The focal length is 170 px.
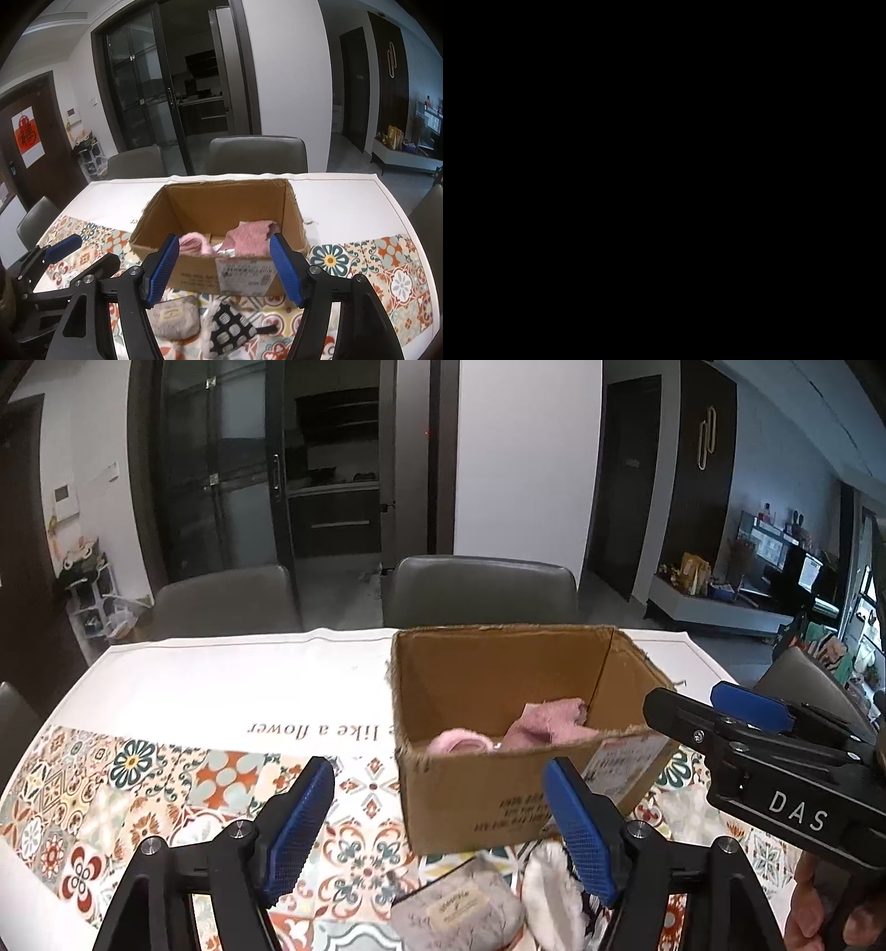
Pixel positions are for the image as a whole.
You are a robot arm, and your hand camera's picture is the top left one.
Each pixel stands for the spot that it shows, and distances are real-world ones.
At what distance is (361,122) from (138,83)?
313.5cm

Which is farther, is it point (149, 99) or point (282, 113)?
point (149, 99)

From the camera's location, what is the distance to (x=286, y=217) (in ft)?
0.946

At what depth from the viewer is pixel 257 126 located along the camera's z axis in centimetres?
126.2

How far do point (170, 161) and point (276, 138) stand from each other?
1450mm

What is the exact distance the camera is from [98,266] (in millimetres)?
97

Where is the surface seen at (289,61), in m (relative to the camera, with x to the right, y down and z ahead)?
(0.465, -0.914, 0.890)

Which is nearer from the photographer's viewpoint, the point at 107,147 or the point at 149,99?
the point at 149,99

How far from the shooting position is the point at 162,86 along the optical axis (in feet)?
4.180

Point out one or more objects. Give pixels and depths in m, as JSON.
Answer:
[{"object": "white underside", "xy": [208, 328], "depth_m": 0.174}, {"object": "open cardboard box", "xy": [193, 274], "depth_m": 0.213}, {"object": "tan label", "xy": [176, 318], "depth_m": 0.218}]

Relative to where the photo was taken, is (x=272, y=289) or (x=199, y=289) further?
(x=199, y=289)

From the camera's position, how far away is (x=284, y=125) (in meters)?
1.199

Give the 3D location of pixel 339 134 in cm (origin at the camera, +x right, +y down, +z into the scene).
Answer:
(233.8, -113.5, 273.4)

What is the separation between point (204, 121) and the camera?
3.202 meters

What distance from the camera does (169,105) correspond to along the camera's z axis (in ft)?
4.423

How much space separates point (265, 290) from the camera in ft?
0.745

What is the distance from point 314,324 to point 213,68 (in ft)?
11.872

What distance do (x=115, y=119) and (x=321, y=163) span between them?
7.008ft
